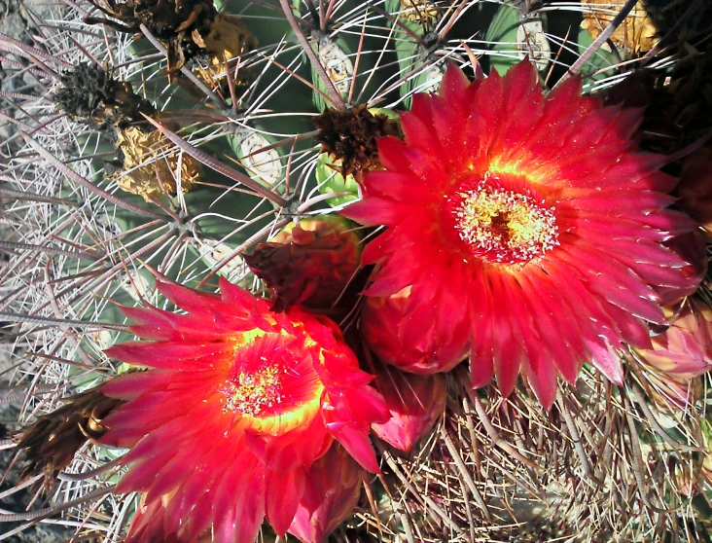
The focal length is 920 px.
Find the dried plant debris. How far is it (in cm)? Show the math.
Location: (64, 433)
Edge pixels: (23, 474), (106, 396)
Span in pixels = sqrt((106 - 23)^2 + (474 - 396)^2) = 114 px
True span: about 2.1 cm
Depth = focal length * true span / span in pixels = 920 * 2.1 / 114 = 16.9 cm
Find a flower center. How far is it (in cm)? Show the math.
Location: (272, 383)
Edge pixels: (241, 419), (309, 342)
Span in pixels = sqrt((309 - 241)^2 + (419 - 342)^2) = 103 px
True span: about 1.9 cm
Depth = focal length * true span / span in pixels = 920 * 1.9 / 103 = 17.0 cm
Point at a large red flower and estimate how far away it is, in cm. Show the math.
Location: (522, 227)
Edge pixels: (406, 113), (648, 343)
Span in pixels = sqrt((648 - 406)^2 + (343 - 113)^2) = 334 px
True span: about 6.0 cm
Depth = focal length * true span / span in pixels = 920 * 6.0 / 334 = 16.5 cm
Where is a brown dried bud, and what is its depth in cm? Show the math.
Location: (308, 262)
Edge pixels: (265, 281), (360, 238)
Span in pixels = sqrt((360 - 265)^2 + (281 - 238)^2) = 104 px
True span: about 1.9 cm
Depth = focal length * true span / span in pixels = 920 * 1.9 / 104 = 16.8 cm
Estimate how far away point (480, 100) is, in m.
0.159
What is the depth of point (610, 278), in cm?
16.6
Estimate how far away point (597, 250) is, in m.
0.171
